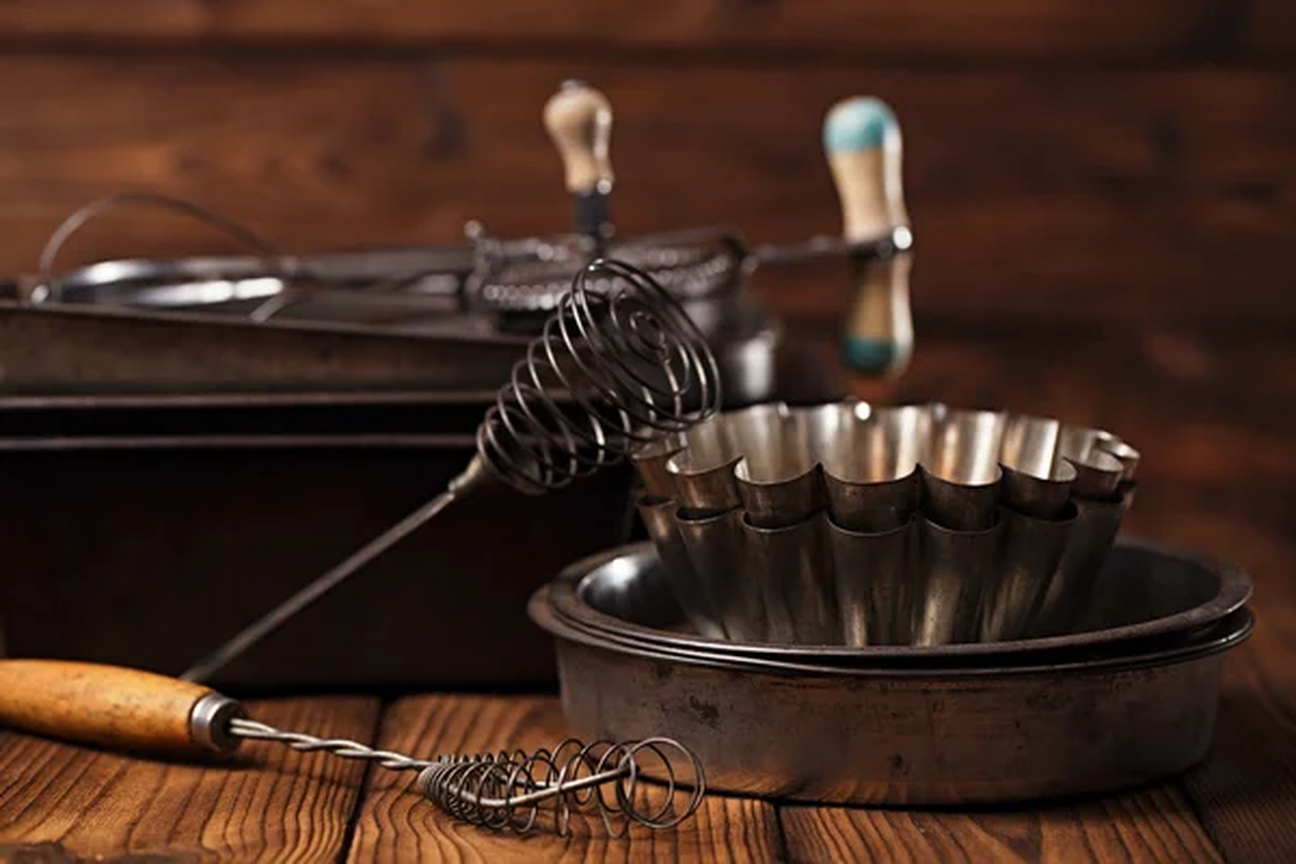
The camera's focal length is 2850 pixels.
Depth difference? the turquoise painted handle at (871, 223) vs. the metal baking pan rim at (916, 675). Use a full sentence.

Behind the metal baking pan rim at (916, 675), at a greater camera distance, sits the turquoise painted handle at (871, 223), by 24.6 centimeters.

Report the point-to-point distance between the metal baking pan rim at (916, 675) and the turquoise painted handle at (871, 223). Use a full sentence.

The segment joining the metal baking pan rim at (916, 675) and the turquoise painted handle at (871, 223) has a length of 29.0 centimeters.

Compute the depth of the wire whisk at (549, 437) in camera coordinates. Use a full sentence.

The distance between the lens and the wire whisk at (549, 437) is 95.5 centimeters.

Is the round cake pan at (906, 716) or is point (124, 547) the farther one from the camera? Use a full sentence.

Comparing how far the round cake pan at (906, 716) and point (124, 547) are from the camera, the farther is point (124, 547).

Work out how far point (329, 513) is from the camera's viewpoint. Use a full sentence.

The camera depth at point (329, 513) is 102.8 centimeters.

